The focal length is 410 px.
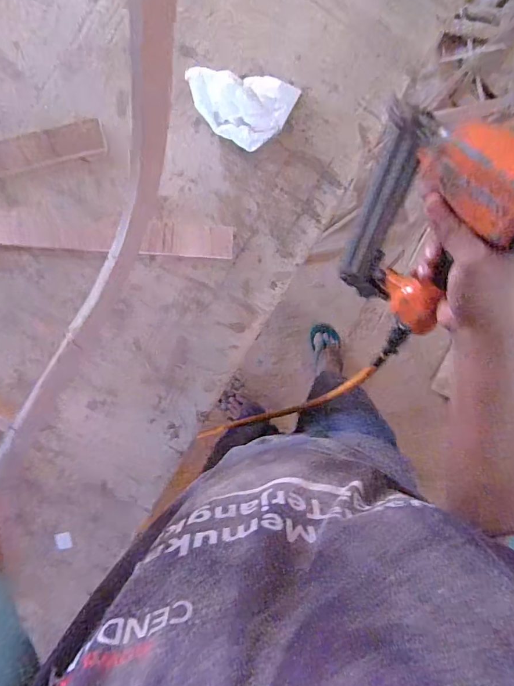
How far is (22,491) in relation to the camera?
2.123 feet

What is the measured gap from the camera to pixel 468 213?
0.322m

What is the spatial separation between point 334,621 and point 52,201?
0.692 metres

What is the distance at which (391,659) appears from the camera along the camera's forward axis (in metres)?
0.177

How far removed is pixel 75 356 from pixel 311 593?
538mm

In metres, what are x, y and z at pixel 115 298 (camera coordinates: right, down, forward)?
(-0.223, -0.068, 0.658)

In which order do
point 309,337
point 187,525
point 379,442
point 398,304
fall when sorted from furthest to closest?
point 309,337 → point 379,442 → point 398,304 → point 187,525

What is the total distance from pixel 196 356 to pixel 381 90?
1.760ft

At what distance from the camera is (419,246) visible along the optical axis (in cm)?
38.9

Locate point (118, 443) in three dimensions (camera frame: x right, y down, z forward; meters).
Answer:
(-0.225, 0.165, 0.665)

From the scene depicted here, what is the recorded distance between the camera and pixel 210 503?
34.0 cm

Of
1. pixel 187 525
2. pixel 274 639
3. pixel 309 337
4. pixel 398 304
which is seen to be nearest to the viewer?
pixel 274 639

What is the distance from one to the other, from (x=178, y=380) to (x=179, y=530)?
372 mm

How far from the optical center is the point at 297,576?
0.781 feet

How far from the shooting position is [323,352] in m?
1.391

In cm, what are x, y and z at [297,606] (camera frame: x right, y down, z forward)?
(2.2, 14.5, 21.6)

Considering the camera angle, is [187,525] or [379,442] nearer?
[187,525]

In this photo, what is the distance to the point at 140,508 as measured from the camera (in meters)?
0.685

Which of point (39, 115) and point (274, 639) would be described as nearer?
point (274, 639)

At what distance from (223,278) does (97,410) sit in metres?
0.292

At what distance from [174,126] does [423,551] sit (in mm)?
688

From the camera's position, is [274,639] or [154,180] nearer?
[274,639]

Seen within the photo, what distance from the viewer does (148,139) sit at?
2.221ft
